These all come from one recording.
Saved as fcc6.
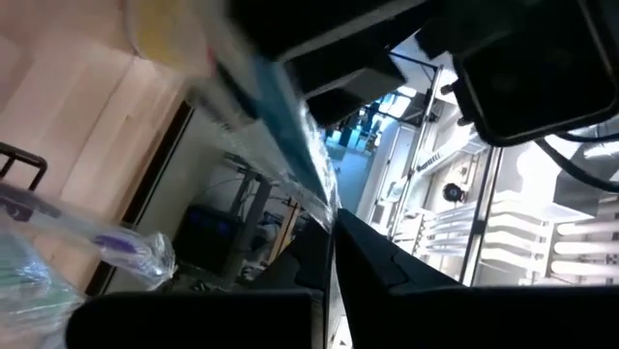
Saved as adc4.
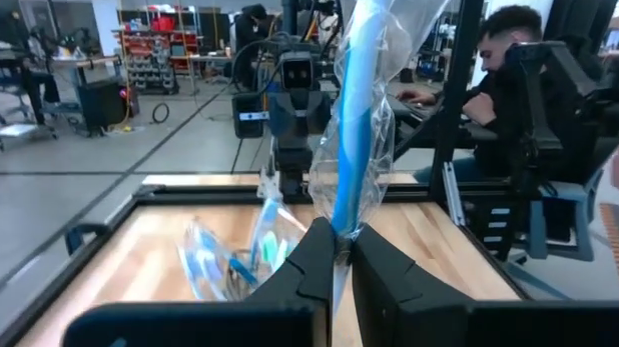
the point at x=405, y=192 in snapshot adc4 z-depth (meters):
0.83
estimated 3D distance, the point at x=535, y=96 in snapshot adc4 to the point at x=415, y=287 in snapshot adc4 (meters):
0.89
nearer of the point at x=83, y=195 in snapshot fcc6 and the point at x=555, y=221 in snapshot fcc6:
point at x=83, y=195 in snapshot fcc6
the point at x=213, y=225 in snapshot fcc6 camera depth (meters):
2.72
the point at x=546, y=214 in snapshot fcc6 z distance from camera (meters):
2.77
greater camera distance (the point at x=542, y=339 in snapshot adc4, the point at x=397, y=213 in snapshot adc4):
point at x=397, y=213 in snapshot adc4
